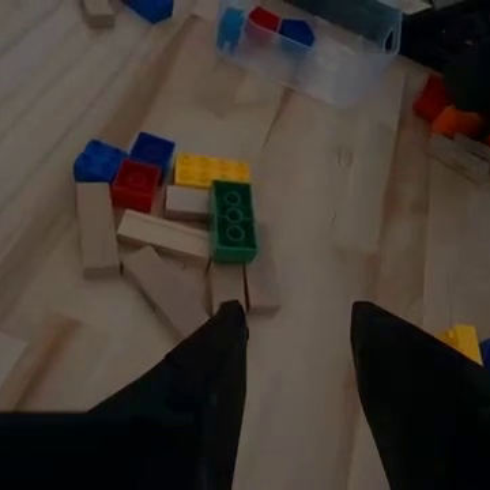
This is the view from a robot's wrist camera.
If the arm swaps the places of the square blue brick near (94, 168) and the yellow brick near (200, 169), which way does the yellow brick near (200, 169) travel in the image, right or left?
Left.

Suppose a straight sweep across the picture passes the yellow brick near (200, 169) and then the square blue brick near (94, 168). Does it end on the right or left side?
Left.

